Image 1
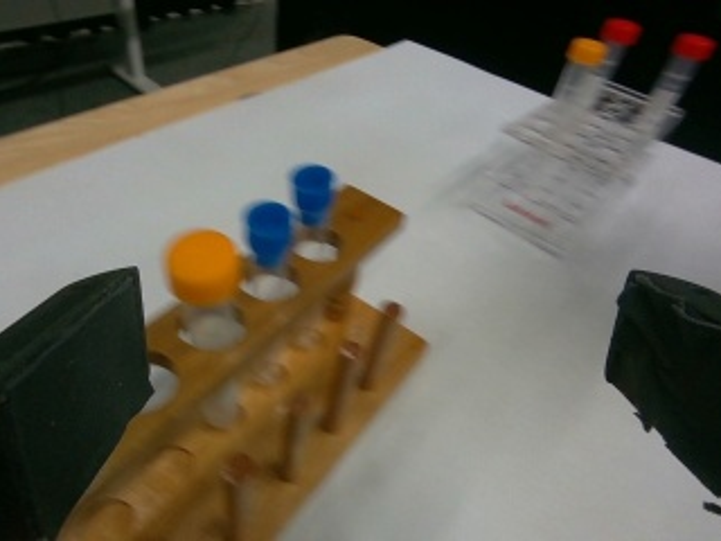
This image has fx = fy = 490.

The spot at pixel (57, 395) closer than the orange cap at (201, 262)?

Yes.

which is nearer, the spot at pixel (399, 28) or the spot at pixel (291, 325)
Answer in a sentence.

The spot at pixel (291, 325) sits closer.

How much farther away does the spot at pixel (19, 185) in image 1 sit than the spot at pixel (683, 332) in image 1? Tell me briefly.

10.0 inches.

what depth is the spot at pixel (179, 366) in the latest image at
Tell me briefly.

6.1 inches from the camera.

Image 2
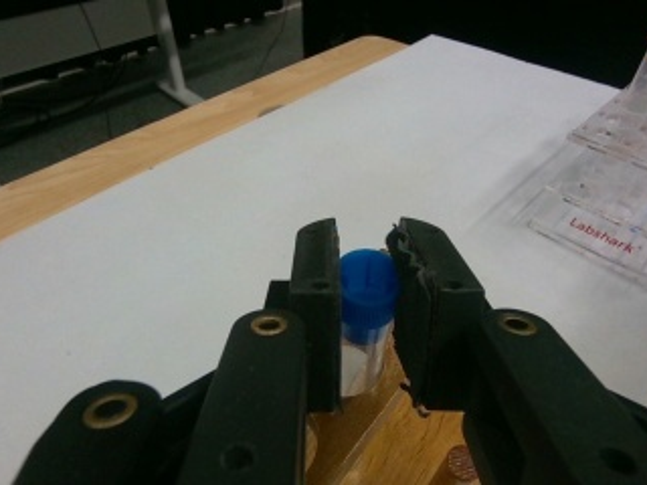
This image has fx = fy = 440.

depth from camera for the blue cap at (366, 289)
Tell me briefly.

About 3.5 inches.

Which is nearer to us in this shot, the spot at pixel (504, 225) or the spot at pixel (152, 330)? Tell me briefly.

Going with the spot at pixel (152, 330).

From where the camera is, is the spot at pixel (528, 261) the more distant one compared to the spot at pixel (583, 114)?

No.

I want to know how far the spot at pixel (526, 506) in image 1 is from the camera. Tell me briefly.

9.0 inches from the camera.

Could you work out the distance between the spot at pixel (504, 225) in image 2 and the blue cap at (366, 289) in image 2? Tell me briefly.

Estimated: 9.4 inches.

